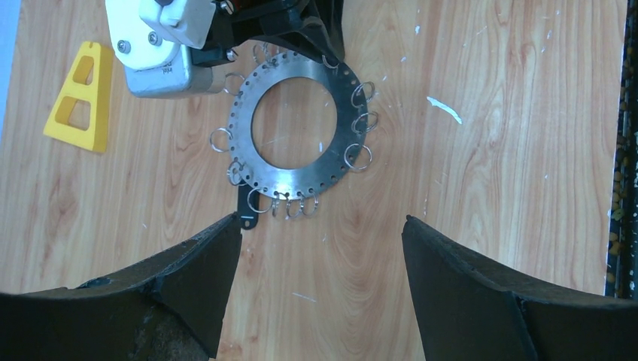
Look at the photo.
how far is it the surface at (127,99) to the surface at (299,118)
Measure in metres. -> 0.23 metres.
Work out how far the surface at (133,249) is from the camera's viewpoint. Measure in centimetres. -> 36 centimetres.
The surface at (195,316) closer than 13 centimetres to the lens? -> Yep.
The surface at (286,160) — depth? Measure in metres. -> 0.30 metres.
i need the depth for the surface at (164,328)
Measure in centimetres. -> 8 centimetres.
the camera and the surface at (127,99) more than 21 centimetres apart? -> Yep.
